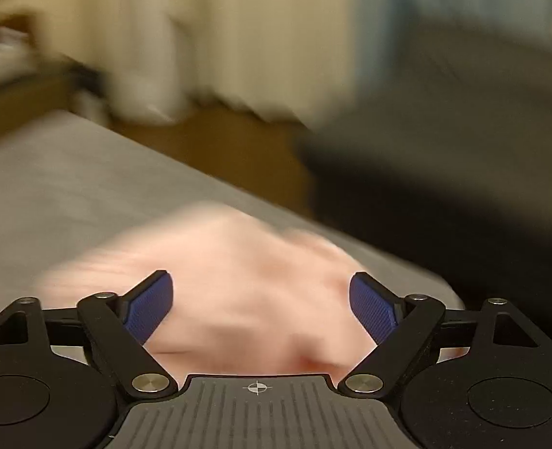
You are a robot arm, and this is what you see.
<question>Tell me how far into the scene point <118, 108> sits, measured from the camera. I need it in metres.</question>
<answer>Around 1.639 m.</answer>
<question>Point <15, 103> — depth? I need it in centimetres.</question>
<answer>It's about 109.0 cm away.</answer>
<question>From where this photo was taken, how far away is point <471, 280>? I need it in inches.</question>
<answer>Depth: 21.8 in.</answer>
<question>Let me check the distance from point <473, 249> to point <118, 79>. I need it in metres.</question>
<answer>About 1.752 m, straight-line.</answer>
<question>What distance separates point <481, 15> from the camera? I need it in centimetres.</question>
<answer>It's roughly 94.0 cm from the lens.</answer>
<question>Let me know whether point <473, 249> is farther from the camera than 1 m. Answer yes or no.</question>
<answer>no</answer>
